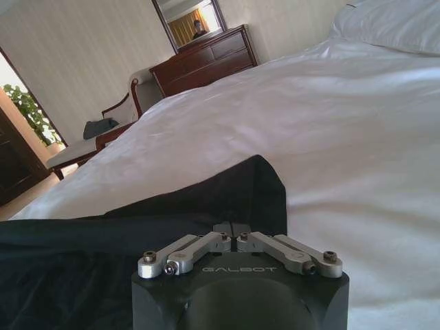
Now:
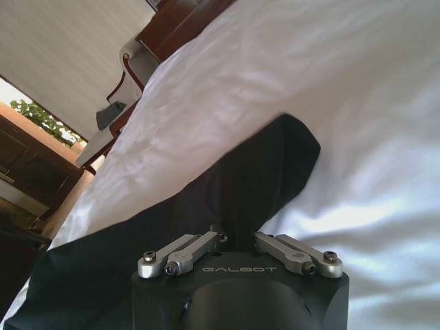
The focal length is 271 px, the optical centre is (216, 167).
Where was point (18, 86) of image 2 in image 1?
[19, 73]
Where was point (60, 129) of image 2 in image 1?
[44, 126]
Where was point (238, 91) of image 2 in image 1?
[230, 140]
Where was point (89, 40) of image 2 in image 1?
[106, 56]
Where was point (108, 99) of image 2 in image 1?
[103, 113]
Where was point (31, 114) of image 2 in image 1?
[20, 102]
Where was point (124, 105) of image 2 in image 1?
[117, 124]
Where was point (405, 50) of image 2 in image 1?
[367, 145]
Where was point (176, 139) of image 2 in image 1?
[161, 164]
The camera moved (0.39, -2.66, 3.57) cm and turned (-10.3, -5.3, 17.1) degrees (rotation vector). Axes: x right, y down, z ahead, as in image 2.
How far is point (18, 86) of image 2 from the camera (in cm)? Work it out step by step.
In image 1: (19, 73)
Lens distortion: small
With the camera's turn undone = (19, 73) rotated by (10.3, 5.3, -17.1) degrees = (19, 84)
Disparity in y = 84 − 86 = -2 px, too small to triangulate
Depth ≈ 388.6 cm
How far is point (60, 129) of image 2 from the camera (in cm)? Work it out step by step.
In image 1: (44, 126)
Lens distortion: small
With the camera's turn undone = (44, 126) rotated by (10.3, 5.3, -17.1) degrees = (62, 127)
Disparity in x = 62 − 60 = 2 px, too small to triangulate
Depth ≈ 472.0 cm
